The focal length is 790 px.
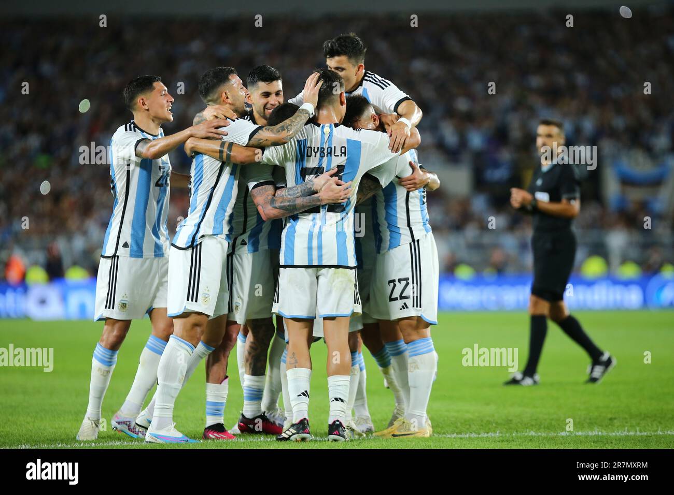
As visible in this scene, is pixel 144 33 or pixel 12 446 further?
pixel 144 33

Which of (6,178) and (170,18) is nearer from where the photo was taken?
(6,178)

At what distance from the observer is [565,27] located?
101 feet

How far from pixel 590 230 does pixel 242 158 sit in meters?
20.9

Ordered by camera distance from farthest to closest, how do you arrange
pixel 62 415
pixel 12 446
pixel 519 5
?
pixel 519 5 → pixel 62 415 → pixel 12 446

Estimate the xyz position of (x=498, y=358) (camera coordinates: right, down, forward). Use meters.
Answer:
(2.31, 1.59, 11.34)

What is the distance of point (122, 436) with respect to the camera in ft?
18.6

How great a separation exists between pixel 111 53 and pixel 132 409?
26.5 m

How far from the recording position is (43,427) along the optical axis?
19.7 ft

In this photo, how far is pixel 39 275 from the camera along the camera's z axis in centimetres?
1977

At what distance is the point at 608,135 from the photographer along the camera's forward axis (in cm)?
2689

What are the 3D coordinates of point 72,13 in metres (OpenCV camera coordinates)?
(-9.99, -8.86, 30.03)

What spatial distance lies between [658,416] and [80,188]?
21.7m

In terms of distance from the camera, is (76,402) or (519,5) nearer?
(76,402)

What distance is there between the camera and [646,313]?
58.6 ft

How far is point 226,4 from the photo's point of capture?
98.4ft

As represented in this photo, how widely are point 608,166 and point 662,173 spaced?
5.44 ft

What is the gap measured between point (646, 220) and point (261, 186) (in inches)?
602

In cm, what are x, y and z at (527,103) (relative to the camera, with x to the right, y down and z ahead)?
(677, -513, 2820)

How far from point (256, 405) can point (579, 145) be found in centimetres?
2281

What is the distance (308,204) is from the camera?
5.26 meters

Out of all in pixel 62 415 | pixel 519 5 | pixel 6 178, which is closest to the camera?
pixel 62 415
